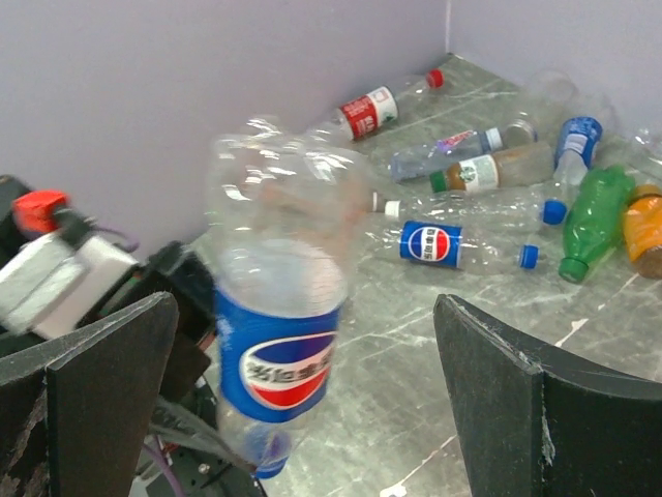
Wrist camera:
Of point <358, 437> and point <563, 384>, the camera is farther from point <358, 437>.
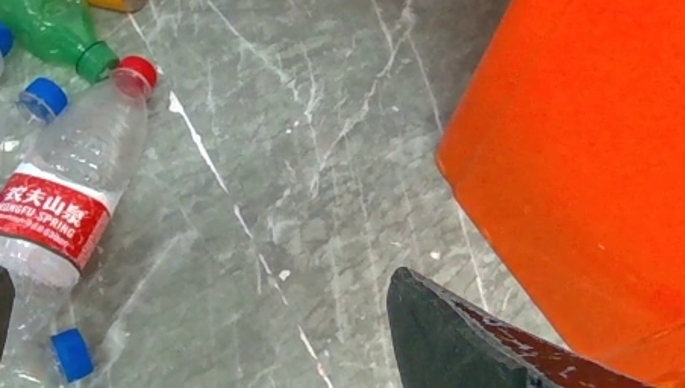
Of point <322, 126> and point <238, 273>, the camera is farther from point <322, 126>.
